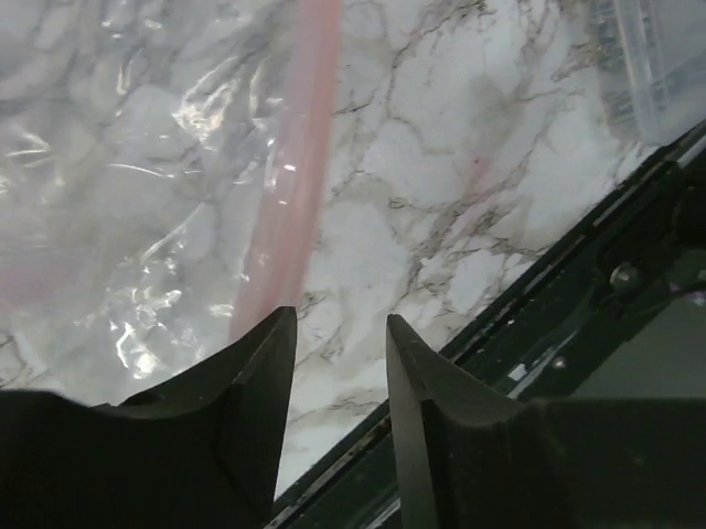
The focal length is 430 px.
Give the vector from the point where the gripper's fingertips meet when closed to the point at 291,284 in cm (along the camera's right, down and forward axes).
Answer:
(-3.7, -0.9, 14.4)

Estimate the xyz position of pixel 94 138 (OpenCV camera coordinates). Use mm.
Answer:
(-141, -71, 230)

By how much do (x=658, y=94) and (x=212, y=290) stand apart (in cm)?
33.9

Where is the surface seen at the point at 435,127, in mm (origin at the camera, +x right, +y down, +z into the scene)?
(54, -97, 293)

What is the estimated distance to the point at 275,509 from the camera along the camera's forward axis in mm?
350

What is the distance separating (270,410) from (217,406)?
0.04 m

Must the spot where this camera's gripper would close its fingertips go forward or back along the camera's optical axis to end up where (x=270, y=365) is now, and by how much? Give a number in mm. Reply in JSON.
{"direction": "back", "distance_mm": 44}

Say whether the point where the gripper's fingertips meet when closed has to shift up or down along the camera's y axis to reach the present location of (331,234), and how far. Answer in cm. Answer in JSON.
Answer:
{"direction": "up", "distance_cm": 4.3}

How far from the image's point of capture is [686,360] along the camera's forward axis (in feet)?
1.53

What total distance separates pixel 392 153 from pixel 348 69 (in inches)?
2.33

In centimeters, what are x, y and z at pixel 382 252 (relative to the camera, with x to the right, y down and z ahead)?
(1.9, -1.2, 30.9)

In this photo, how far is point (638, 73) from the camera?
0.977 feet

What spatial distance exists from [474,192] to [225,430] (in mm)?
284

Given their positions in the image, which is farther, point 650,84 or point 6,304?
point 650,84

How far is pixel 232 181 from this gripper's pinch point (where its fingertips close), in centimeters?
14.9

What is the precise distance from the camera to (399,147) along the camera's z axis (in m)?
0.29

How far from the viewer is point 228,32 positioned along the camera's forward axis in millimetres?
236

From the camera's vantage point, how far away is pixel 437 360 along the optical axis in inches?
3.92

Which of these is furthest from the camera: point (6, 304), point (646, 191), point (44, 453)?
point (646, 191)

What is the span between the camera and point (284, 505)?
0.35 metres

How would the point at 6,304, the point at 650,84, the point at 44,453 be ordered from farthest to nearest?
the point at 650,84 → the point at 6,304 → the point at 44,453

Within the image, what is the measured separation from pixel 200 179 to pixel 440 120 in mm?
162

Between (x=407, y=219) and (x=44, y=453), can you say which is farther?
(x=407, y=219)

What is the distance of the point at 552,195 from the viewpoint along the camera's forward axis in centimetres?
34.3

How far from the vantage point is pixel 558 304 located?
381mm

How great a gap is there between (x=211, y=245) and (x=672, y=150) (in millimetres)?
390

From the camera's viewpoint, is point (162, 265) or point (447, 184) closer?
point (162, 265)
